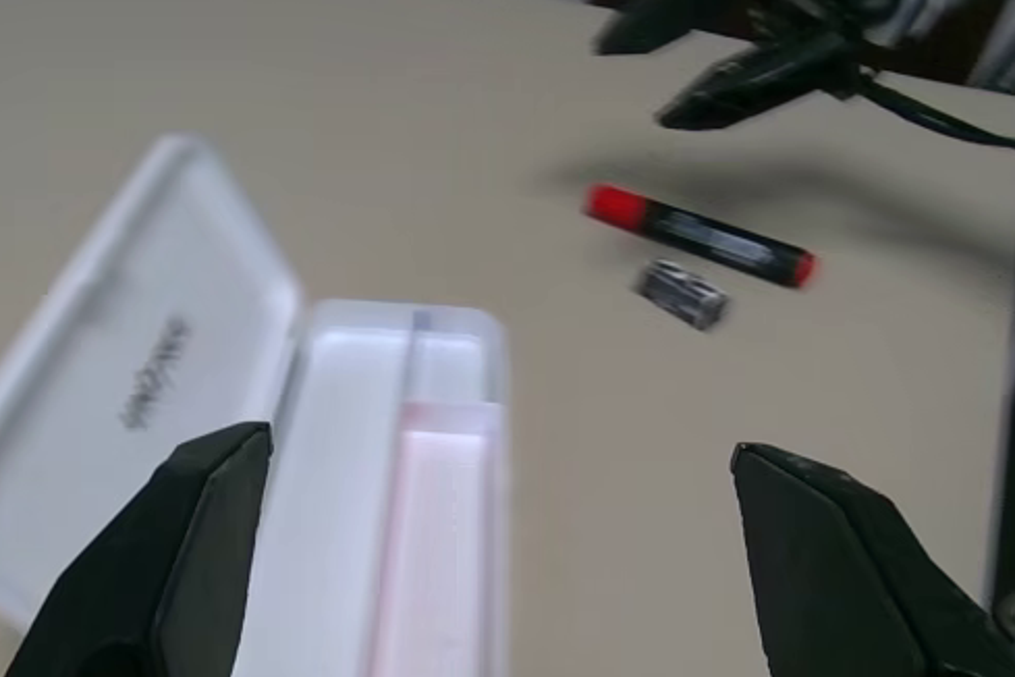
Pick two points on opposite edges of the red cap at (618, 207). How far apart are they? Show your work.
Real span ~ 3.3 cm
Edges: (587, 197), (643, 216)
Apparent span = sqrt((643 - 587)**2 + (216 - 197)**2) = 59 px
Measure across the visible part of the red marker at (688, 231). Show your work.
Real span ~ 12.2 cm
Edges: (590, 199), (812, 273)
Apparent span = sqrt((812 - 590)**2 + (273 - 199)**2) = 234 px
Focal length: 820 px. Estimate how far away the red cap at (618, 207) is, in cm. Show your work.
Depth = focal length * real span / apparent span = 820 * 3.3 / 59 = 45.9 cm
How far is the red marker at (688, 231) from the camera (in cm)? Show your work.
Depth = focal length * real span / apparent span = 820 * 12.2 / 234 = 42.8 cm
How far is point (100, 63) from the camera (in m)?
0.584
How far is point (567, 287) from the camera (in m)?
0.402
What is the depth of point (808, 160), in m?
0.511
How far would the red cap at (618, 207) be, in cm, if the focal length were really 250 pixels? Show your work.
Depth = focal length * real span / apparent span = 250 * 3.3 / 59 = 14.0 cm
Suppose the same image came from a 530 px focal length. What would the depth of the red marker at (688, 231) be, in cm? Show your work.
Depth = focal length * real span / apparent span = 530 * 12.2 / 234 = 27.6 cm
